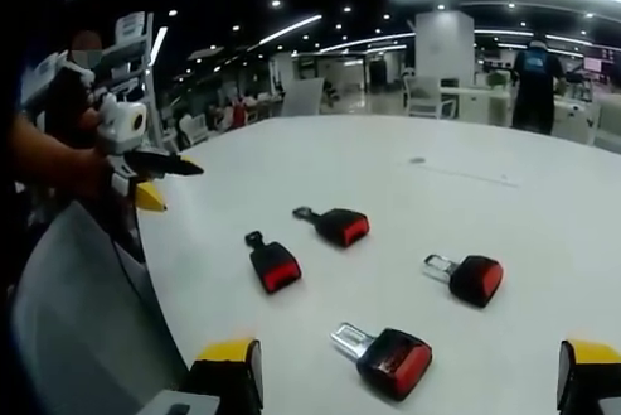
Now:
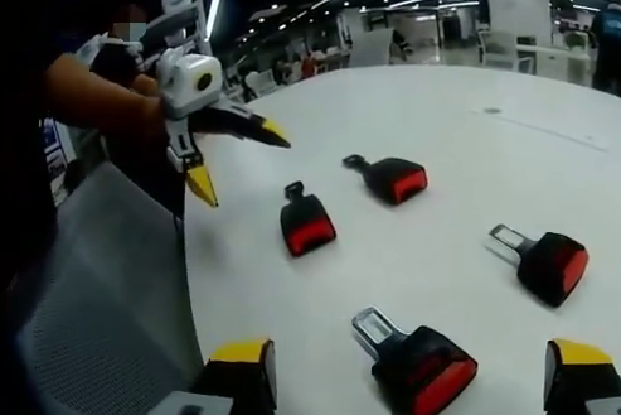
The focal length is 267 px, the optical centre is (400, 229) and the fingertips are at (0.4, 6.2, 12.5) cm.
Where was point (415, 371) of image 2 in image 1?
[388, 360]
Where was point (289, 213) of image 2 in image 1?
[259, 258]
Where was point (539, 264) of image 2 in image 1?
[465, 279]
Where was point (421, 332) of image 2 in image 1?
[386, 333]
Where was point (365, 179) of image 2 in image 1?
[316, 228]
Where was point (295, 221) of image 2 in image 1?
[266, 264]
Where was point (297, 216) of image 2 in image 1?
[268, 259]
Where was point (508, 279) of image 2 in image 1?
[442, 293]
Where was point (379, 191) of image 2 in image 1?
[330, 236]
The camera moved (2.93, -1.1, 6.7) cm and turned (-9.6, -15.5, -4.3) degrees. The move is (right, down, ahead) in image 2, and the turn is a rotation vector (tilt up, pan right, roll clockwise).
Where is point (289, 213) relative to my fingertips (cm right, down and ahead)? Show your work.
Match in image 1: (259, 258)
Lens distortion: too large to triangulate
Depth by eye ≈ 27.2 cm
Right of the camera ≈ -12.2 cm
Down from the camera ≈ -1.7 cm
From the fingertips = (right, down, depth) - fingertips = (-12.2, -1.7, 27.2) - (0.4, 6.2, 12.5) = (-12.6, -7.9, 14.7) cm
Would the fingertips close on that exact spot? no
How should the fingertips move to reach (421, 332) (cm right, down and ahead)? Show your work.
Match in image 1: (386, 333)
Lens distortion: small
Without the rotation = (386, 333) rotated by (9.6, 15.5, 4.3) degrees = (452, 287)
Shift in y = 287 - 332 = -45 px
Pixels from centre = 287 - 229 = 58 px
Depth = (focal length · move down - pixels from centre · move ahead) / shift = (267 · (-1.1) - 58 · 6.7) / (-45) = (-293.7 - 388.6) / (-45) = -682.3 / (-45) = 15.2 cm
Right of the camera ≈ 1.2 cm
Down from the camera ≈ 6.2 cm
From the fingertips = (right, down, depth) - fingertips = (1.2, 6.2, 15.2) - (0.4, 6.2, 12.5) = (0.8, 0.0, 2.7) cm
Would the fingertips close on that exact spot? no
